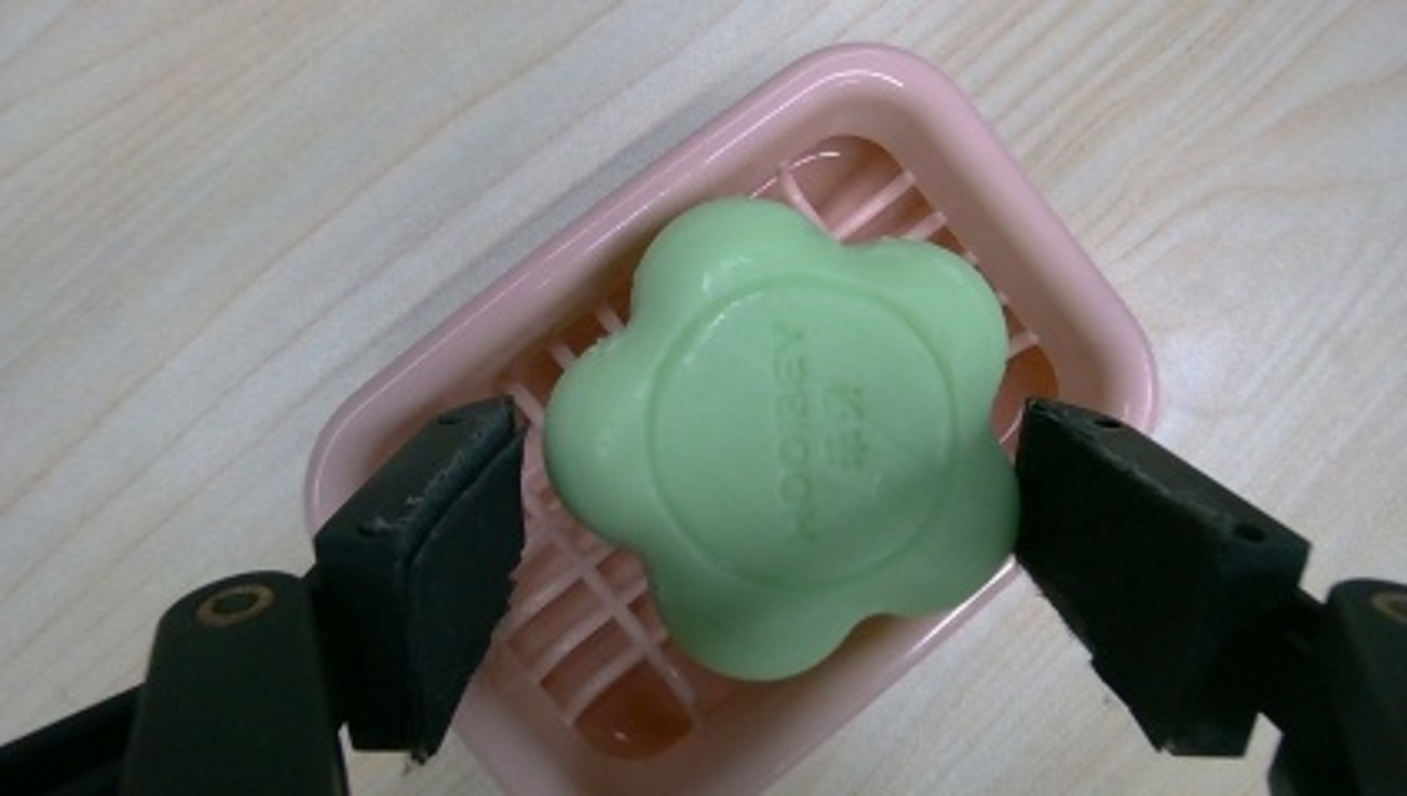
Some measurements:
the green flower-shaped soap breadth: 5.3 cm
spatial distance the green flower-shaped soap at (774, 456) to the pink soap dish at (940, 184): 6.9 cm
